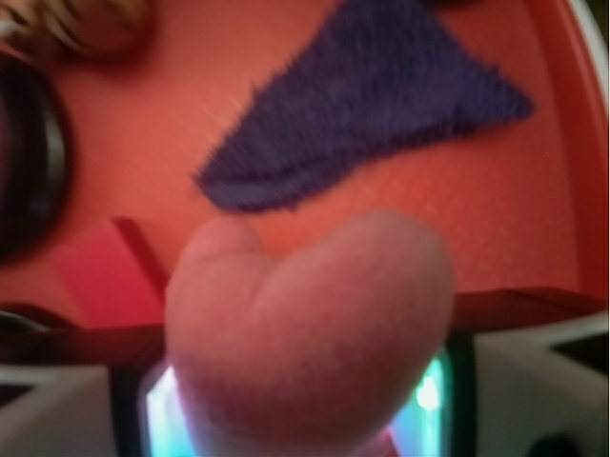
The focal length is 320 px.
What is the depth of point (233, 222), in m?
0.117
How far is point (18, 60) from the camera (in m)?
0.102
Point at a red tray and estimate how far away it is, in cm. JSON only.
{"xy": [516, 194], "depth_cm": 12.5}
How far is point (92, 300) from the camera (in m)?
0.109
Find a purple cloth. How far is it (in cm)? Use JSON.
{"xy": [382, 85], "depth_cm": 10.1}
